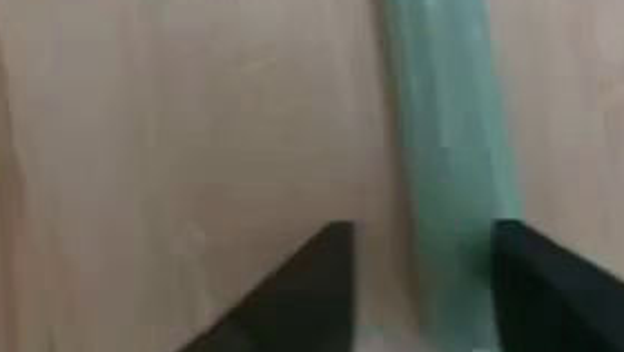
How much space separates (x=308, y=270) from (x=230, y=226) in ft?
0.092

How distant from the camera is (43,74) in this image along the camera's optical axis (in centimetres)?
10.6

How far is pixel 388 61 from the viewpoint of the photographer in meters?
0.113

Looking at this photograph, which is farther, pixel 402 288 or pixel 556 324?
pixel 402 288

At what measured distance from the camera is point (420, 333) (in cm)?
11.9

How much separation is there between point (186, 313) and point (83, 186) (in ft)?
0.080

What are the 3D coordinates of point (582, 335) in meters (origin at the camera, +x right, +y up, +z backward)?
(0.027, -0.016, -0.072)

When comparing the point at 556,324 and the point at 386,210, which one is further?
the point at 386,210

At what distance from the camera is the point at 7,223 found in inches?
4.24

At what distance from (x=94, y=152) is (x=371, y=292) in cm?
4.8

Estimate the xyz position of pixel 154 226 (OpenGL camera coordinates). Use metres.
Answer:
(-0.023, -0.007, -0.111)

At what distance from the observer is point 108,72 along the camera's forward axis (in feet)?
0.353

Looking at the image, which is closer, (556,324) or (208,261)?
(556,324)

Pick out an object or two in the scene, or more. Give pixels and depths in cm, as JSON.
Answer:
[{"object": "pale green handle", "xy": [457, 304], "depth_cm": 11.6}]

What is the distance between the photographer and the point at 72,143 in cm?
10.8

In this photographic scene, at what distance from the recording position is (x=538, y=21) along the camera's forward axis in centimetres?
11.6

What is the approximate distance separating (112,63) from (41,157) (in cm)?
1.7

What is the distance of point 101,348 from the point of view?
0.366 feet
